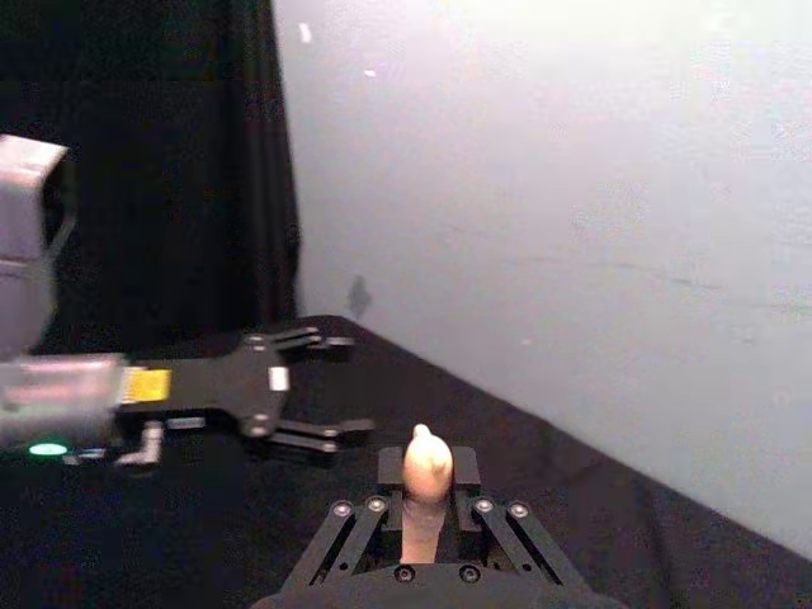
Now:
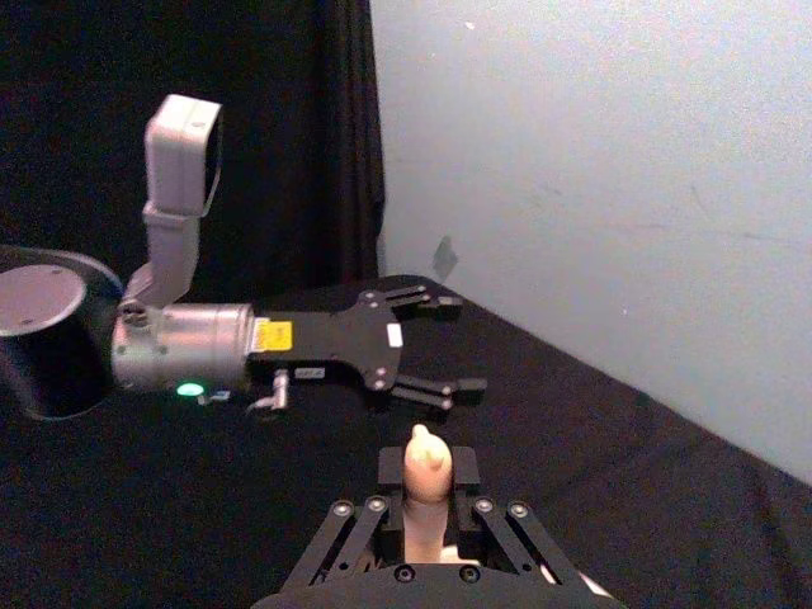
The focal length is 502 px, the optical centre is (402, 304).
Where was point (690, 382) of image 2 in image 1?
[588, 408]
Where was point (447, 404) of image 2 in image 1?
[330, 446]
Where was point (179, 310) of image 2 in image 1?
[35, 362]
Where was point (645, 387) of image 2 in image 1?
[549, 416]
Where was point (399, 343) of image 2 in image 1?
[283, 386]
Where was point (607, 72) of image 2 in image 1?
[493, 117]
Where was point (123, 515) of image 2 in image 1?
out of view
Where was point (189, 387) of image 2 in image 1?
[47, 446]
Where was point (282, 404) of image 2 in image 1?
[152, 457]
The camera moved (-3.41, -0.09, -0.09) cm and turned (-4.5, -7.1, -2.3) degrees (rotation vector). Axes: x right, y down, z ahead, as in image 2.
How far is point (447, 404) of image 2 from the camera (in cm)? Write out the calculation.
Match in image 1: (330, 446)
Lens distortion: small
With the camera's turn undone = (330, 446) rotated by (4.5, 7.1, 2.3) degrees = (389, 401)
Shift in x = 389 - 447 = -58 px
Pixels from centre = 389 - 402 = -13 px
Depth = (focal length * move right - pixels from centre * move ahead) / shift = (502 * (-3.41) - (-13) * (-0.09)) / (-58) = (-1711.82 - 1.17) / (-58) = -1712.99 / (-58) = 29.5 cm
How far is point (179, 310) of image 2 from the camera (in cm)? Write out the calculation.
Match in image 1: (35, 362)
Lens distortion: small
With the camera's turn undone = (35, 362) rotated by (4.5, 7.1, 2.3) degrees = (123, 307)
Shift in x = 123 - 179 = -56 px
Pixels from centre = 123 - 402 = -279 px
Depth = (focal length * move right - pixels from centre * move ahead) / shift = (502 * (-3.41) - (-279) * (-0.09)) / (-56) = (-1711.82 - 25.11) / (-56) = -1736.93 / (-56) = 31.0 cm
